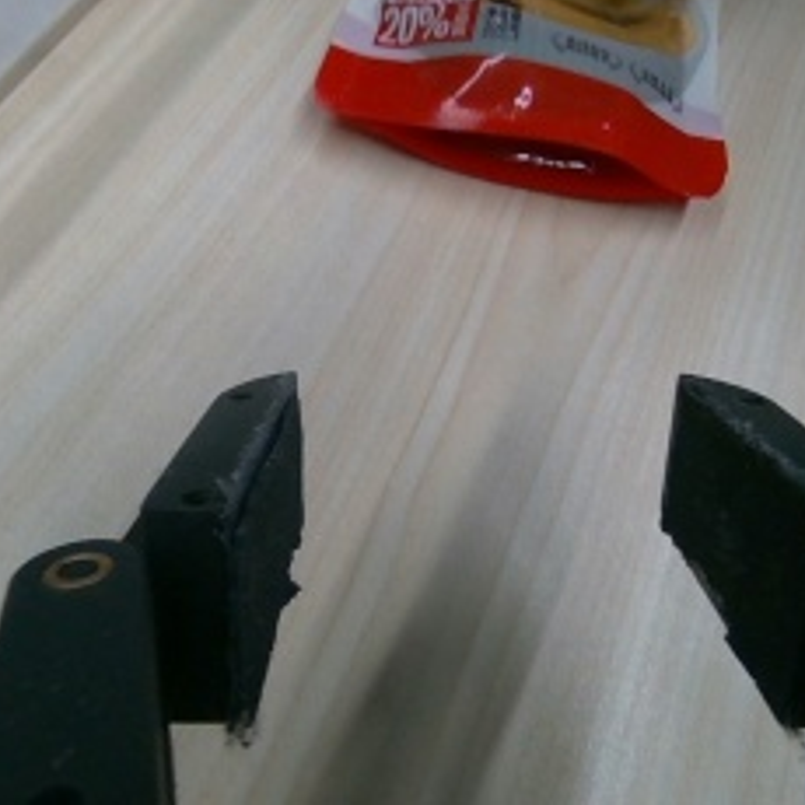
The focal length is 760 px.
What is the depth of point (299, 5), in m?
0.19
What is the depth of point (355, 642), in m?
0.13
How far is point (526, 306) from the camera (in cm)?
15.8
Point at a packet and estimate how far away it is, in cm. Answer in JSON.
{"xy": [526, 71], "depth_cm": 16.3}
